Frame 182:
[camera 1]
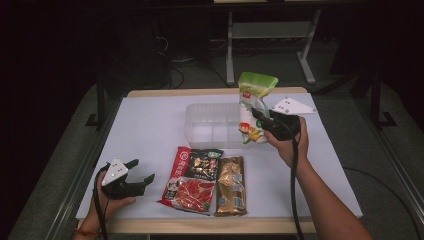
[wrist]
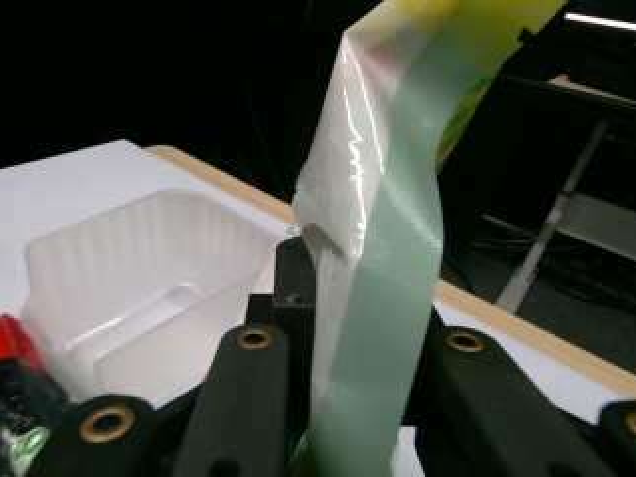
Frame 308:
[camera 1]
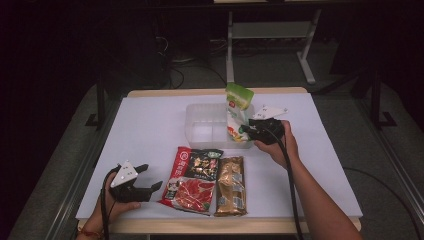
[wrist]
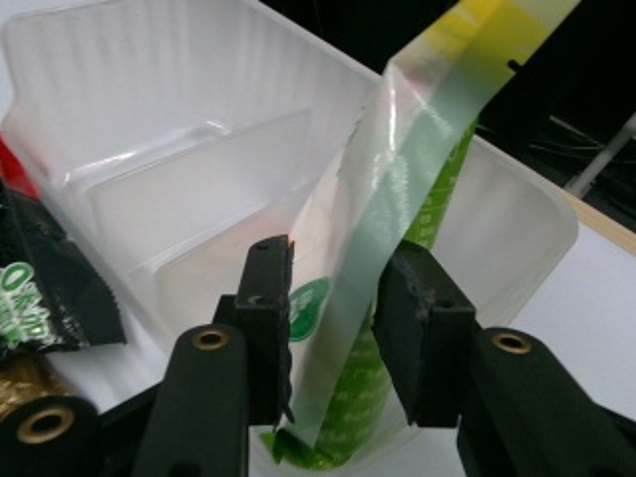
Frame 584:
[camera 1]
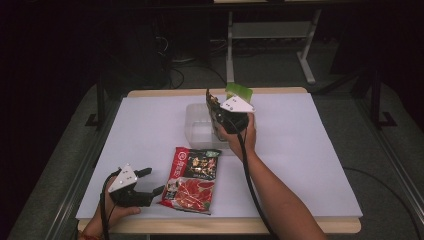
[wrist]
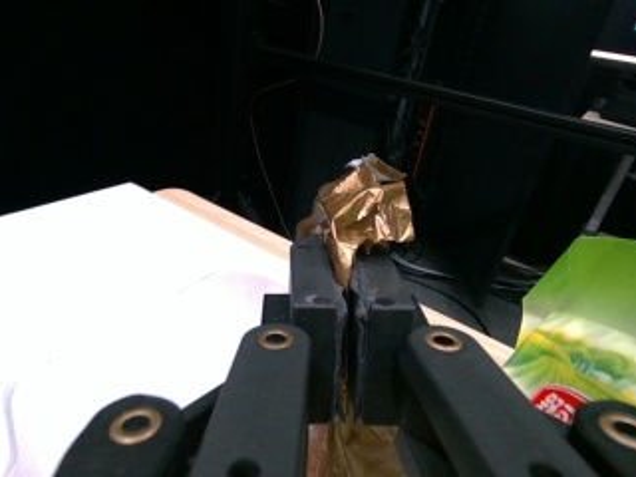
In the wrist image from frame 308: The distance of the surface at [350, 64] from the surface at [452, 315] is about 18.6cm.
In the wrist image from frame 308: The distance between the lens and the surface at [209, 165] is 21.1cm.
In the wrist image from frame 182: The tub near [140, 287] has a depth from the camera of 33.8cm.
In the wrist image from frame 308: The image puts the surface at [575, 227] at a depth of 16.1cm.
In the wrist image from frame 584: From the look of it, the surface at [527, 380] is 15.9cm from the camera.
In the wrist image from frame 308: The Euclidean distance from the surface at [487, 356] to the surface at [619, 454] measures 1.9cm.
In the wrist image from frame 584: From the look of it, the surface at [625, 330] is 14.0cm from the camera.
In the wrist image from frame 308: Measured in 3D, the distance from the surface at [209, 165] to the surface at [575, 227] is 15.8cm.
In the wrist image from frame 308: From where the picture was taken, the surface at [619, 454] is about 4.9cm away.
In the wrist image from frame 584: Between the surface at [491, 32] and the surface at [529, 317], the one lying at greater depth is the surface at [491, 32].
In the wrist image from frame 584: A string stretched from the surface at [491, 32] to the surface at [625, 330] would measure 156.8cm.
